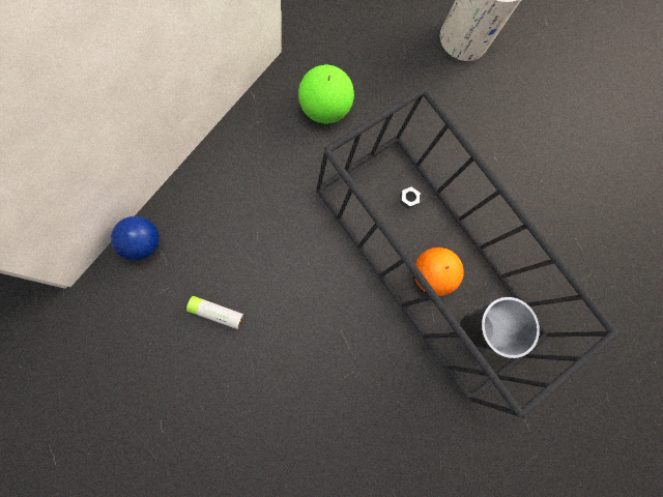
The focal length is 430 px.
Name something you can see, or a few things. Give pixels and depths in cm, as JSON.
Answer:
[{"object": "cup", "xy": [502, 327], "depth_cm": 58.6}, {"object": "ball", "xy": [135, 238], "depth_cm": 53.2}, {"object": "nut", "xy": [412, 194], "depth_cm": 63.4}, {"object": "battery", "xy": [214, 312], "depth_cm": 55.7}]

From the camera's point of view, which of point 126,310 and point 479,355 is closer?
point 479,355

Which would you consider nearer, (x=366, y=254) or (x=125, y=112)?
(x=125, y=112)

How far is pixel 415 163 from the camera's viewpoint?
2.105ft

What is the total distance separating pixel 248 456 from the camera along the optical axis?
1.789 feet

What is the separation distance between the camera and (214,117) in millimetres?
614

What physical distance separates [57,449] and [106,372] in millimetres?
102

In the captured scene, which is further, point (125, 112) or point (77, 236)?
point (77, 236)

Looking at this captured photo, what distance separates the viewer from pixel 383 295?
1.986 feet

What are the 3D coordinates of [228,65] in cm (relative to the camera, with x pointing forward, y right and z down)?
(55.6, -13.2, -23.4)

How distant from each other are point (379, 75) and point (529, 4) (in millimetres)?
302

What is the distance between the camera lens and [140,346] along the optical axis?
559 millimetres

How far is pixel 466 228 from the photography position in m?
0.628

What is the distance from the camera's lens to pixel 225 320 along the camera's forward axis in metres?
0.557

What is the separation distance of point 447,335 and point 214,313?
0.289 metres

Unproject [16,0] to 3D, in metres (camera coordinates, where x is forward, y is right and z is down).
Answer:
(0.277, -0.201, -0.158)

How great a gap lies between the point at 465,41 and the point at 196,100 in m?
0.406

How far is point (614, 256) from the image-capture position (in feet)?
2.146
